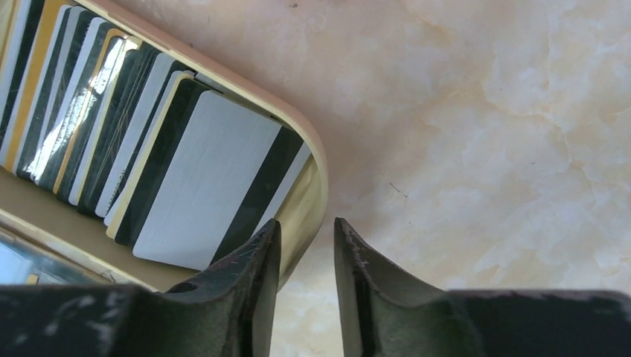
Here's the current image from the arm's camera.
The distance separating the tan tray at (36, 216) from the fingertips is 124mm.
